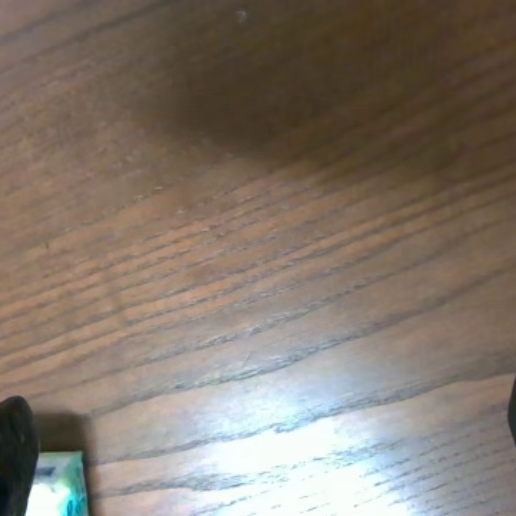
Is the separation between the green packet and the tool tip below 230 mm?
1. Yes
2. No

1

